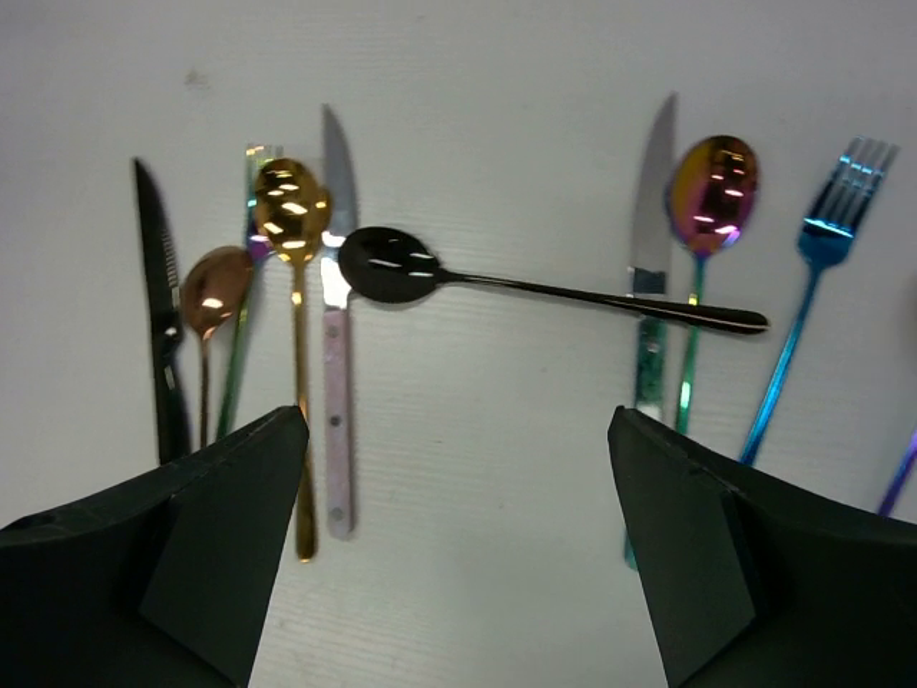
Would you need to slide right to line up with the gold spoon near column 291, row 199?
nope

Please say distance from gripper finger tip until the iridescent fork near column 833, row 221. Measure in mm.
225 mm.

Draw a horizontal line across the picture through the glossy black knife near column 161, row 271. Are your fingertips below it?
Yep.

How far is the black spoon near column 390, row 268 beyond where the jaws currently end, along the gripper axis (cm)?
Close to 13.1 cm.

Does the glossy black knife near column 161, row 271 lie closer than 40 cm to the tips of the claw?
yep

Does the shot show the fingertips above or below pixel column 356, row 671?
The fingertips appear above pixel column 356, row 671 in the shot.

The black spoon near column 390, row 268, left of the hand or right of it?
From what I can see, left.

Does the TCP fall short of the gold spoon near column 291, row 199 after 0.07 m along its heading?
yep

